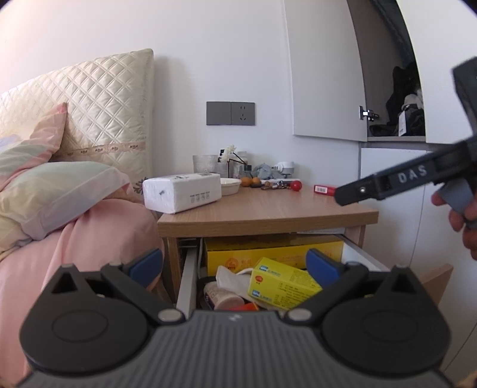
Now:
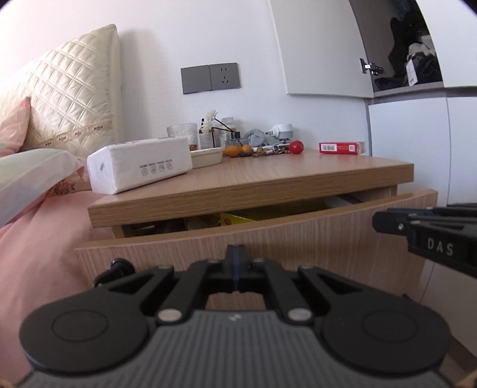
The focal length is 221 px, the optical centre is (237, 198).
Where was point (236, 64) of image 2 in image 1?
[254, 104]
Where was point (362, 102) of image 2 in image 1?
[357, 145]
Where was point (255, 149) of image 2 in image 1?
[263, 182]
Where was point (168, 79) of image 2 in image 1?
[195, 110]
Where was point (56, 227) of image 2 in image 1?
[111, 232]
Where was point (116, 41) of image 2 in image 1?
[152, 67]
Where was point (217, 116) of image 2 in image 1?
[234, 151]
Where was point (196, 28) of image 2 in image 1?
[223, 66]
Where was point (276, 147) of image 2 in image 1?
[280, 182]
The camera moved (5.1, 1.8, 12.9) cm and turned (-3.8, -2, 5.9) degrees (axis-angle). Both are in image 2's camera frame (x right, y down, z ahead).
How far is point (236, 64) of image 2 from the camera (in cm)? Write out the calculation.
Same point in image 1: (254, 104)
Lens distortion: too large to triangulate
Depth by eye: about 58.5 cm
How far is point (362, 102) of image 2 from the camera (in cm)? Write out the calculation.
Same point in image 1: (357, 145)
Lens distortion: too large to triangulate
Depth by eye: about 66.0 cm
